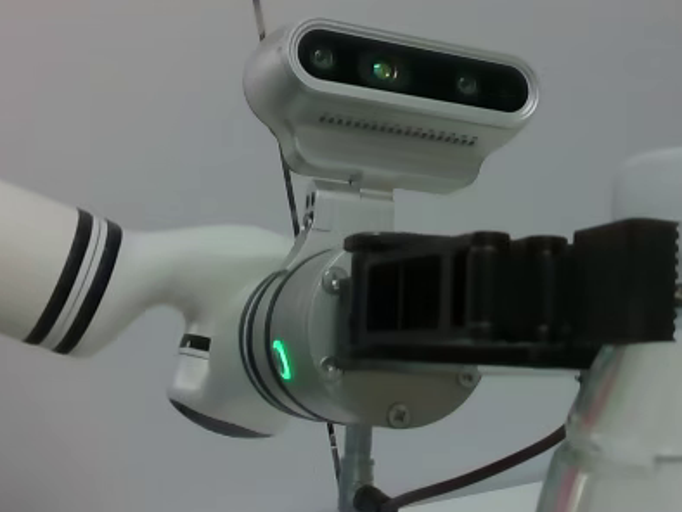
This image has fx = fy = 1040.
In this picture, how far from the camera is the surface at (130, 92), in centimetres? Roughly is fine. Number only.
72
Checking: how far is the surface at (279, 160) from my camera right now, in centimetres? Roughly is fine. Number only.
74
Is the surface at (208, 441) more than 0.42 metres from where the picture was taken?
yep
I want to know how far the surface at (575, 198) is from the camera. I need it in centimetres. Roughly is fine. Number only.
75
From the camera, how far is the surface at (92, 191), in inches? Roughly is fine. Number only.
29
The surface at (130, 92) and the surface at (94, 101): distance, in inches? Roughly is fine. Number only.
1
